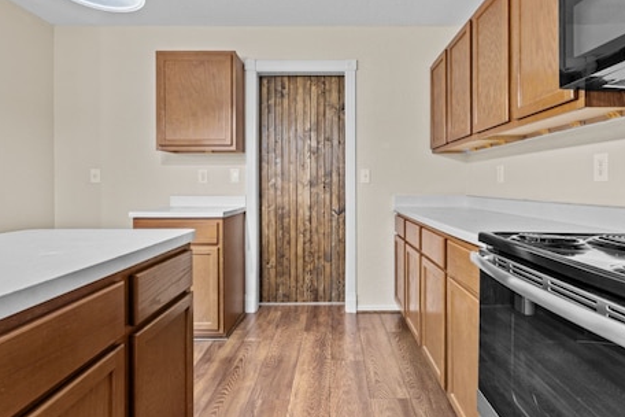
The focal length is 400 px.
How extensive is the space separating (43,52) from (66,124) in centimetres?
60

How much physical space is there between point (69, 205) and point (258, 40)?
7.05 ft

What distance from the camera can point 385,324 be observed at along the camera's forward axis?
3.16m

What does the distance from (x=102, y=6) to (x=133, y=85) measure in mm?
2060

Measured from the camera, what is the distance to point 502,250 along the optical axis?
44.4 inches

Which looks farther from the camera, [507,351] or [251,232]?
[251,232]

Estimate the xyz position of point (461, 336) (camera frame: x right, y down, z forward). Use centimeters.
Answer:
(61, 52, 167)

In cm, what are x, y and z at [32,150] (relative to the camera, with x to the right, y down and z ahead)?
(-224, -48, 334)

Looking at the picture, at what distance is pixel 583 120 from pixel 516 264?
0.95 metres

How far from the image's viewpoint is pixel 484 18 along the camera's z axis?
6.38 ft

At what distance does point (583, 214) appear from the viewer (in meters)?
1.76

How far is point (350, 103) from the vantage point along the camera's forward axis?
334 cm

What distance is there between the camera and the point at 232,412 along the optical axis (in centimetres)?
201

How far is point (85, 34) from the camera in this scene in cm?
345

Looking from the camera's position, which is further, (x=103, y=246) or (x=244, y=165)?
(x=244, y=165)

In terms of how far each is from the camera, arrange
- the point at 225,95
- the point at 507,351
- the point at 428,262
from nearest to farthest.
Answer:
1. the point at 507,351
2. the point at 428,262
3. the point at 225,95

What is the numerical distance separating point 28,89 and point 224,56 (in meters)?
1.61

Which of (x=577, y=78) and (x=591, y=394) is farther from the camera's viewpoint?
(x=577, y=78)

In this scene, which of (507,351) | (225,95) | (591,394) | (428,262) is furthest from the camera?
(225,95)

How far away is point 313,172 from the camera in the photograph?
3593mm

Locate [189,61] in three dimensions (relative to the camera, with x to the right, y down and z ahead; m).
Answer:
(-0.93, -1.13, 3.05)

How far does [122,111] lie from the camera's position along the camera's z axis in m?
3.50

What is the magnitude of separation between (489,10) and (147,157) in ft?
9.40
